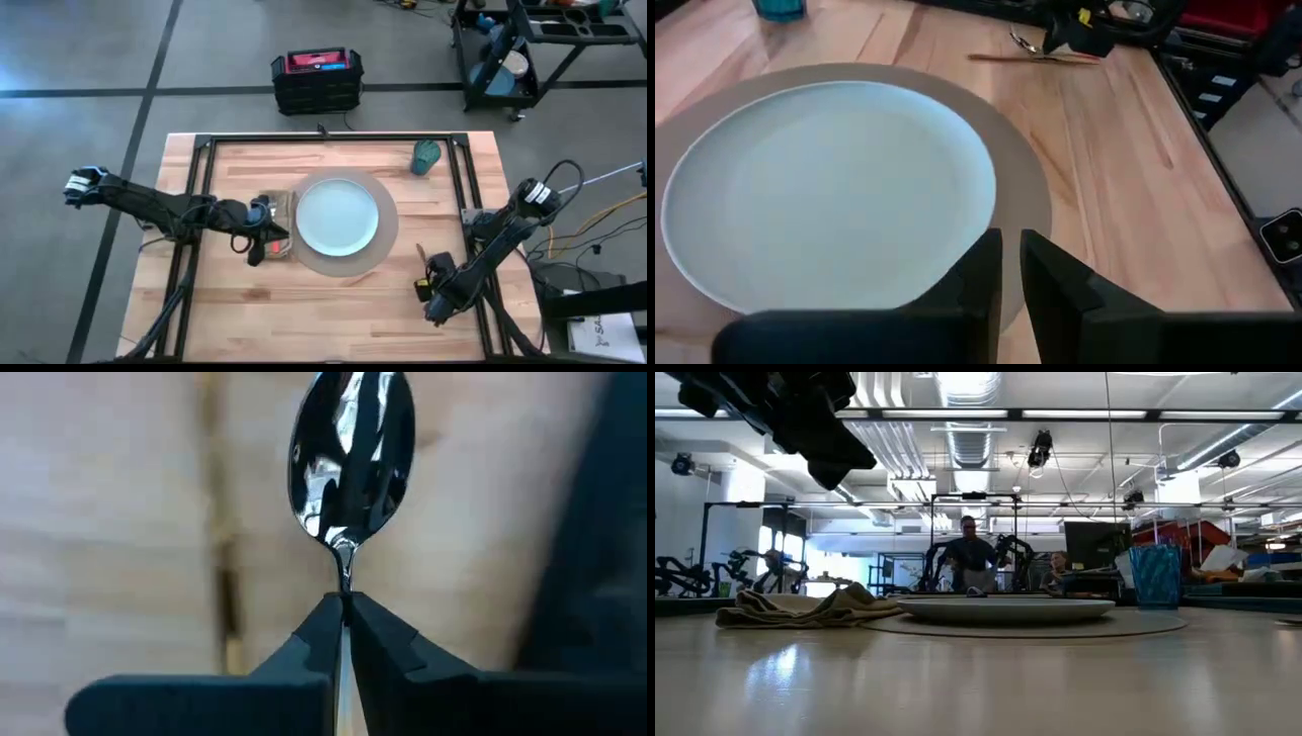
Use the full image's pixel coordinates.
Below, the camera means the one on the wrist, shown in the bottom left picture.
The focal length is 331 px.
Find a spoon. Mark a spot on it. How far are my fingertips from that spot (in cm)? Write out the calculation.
Where the fingertips would meet: at (355, 611), depth ≈ 10.9 cm
Spoon: at (351, 465), depth ≈ 9.8 cm
Ahead = object depth - fingertip depth = 9.8 - 10.9 = -1.1 cm
Right of the fingertips ≈ -0.2 cm
Down from the fingertips ≈ -4.5 cm
Straight-line distance = √(ahead² + right² + down²) = √((-1.1)² + (-0.2)² + (-4.5)²) = 4.6 cm
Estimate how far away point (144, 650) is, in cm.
10.6
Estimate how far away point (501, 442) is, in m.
0.12
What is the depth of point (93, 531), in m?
0.10
